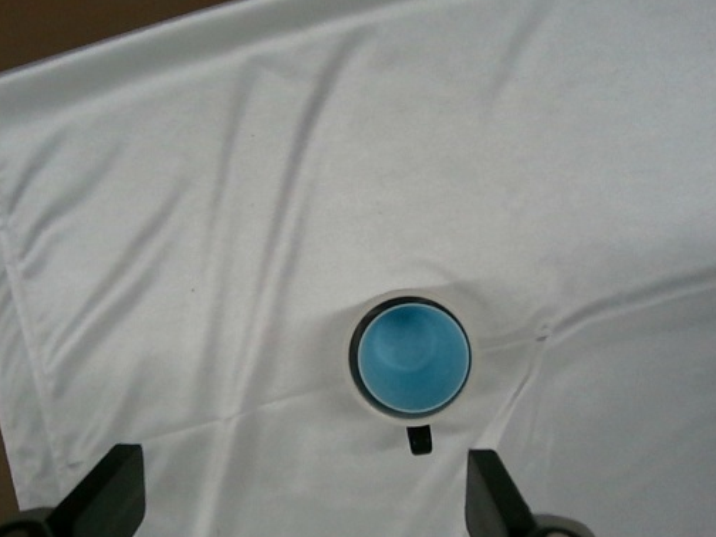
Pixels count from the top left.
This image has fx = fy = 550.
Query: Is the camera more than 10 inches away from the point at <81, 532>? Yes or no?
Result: No
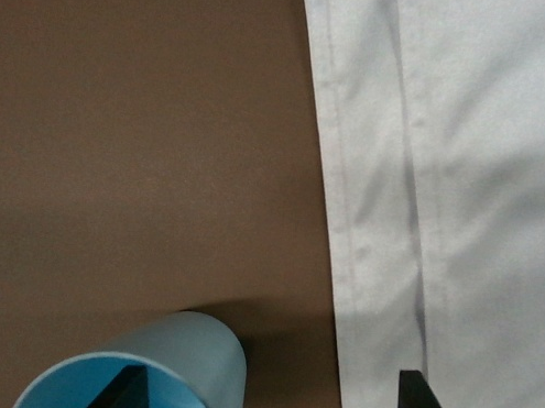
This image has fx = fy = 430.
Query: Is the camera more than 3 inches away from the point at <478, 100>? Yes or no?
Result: Yes
